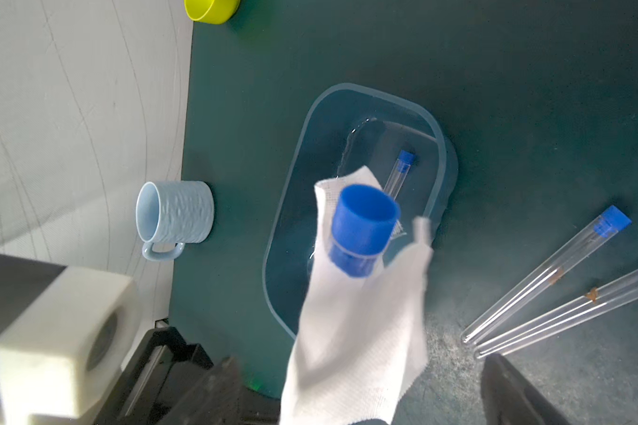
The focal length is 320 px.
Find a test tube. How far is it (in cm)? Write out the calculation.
Pixel: (605, 226)
Edge pixels: (461, 340), (622, 212)
Apparent size = √((622 - 461)² + (340 - 212)²) = 206 px
True size ≈ 15.8 cm
Distance from the camera = focal length · true size / apparent size = 320 · 15.8 / 206 = 24.5 cm
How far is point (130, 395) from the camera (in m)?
0.13
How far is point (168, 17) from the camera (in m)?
0.61
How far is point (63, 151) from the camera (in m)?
0.51
